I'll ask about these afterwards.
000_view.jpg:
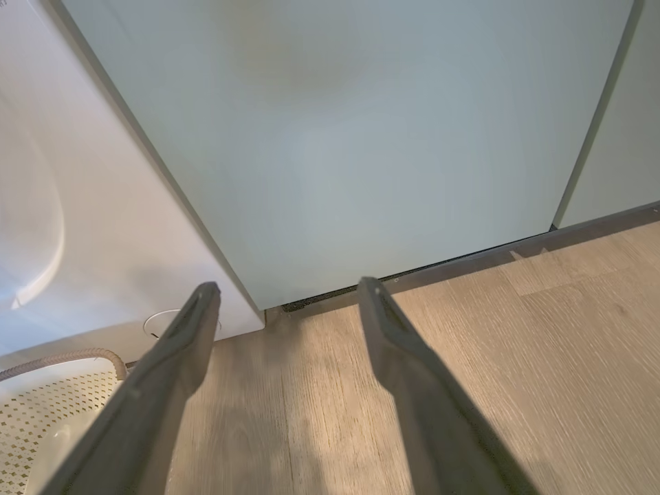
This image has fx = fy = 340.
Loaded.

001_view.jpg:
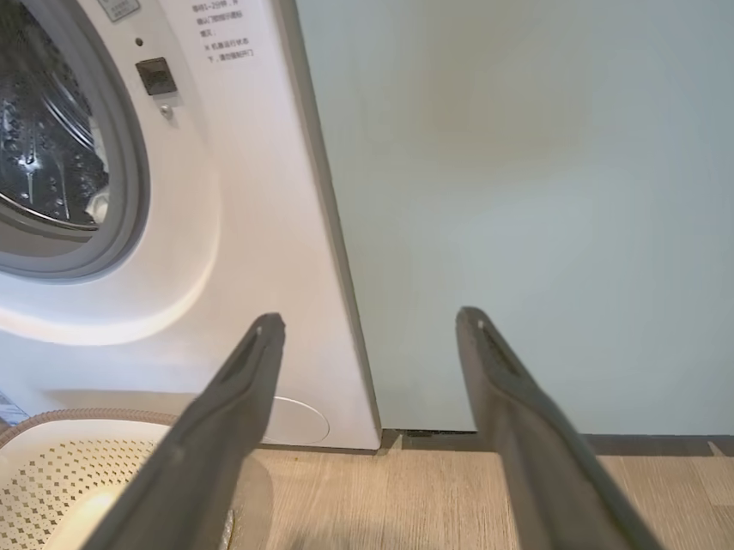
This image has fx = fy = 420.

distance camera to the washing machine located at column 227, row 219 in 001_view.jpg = 328 mm
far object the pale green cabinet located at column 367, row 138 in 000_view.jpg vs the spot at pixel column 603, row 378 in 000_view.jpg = the spot at pixel column 603, row 378 in 000_view.jpg
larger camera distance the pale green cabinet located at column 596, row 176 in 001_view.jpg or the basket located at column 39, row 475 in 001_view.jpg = the basket
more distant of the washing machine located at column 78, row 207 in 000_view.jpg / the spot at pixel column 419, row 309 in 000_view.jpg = the spot at pixel column 419, row 309 in 000_view.jpg
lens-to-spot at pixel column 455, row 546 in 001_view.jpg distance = 463 mm
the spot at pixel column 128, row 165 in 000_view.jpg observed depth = 277 mm
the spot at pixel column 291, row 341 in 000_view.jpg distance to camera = 538 mm
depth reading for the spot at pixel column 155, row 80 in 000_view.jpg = 235 mm
